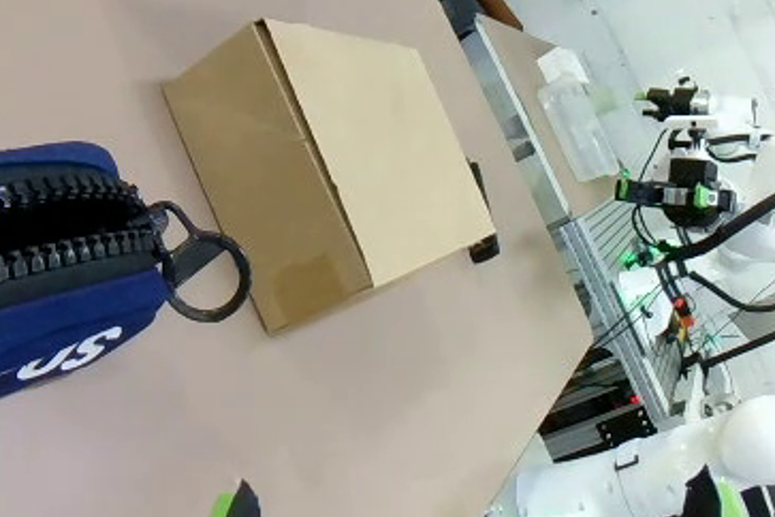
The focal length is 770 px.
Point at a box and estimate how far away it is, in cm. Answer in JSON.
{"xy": [319, 135], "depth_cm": 45.9}
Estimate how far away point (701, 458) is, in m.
0.903
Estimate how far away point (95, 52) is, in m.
0.447
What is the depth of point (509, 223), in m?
0.991
